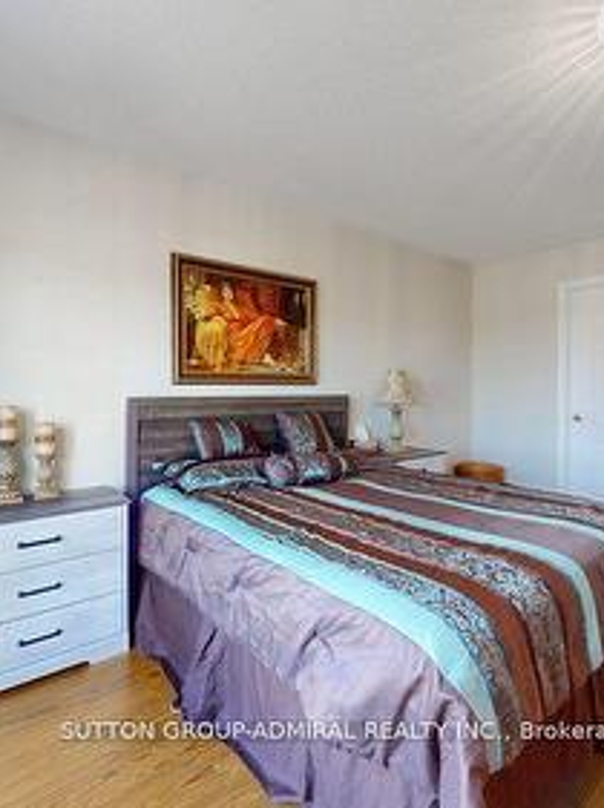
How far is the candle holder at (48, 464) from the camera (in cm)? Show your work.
Opposite edges: (47, 420), (46, 500)
Actual span: about 36.2 cm
Span in the image = sqrt((47 - 46)^2 + (500 - 420)^2) = 80 px
Focal length: about 520 px
Distance = focal length * actual span / span in the image = 520 * 36.2 / 80 = 235.3 cm
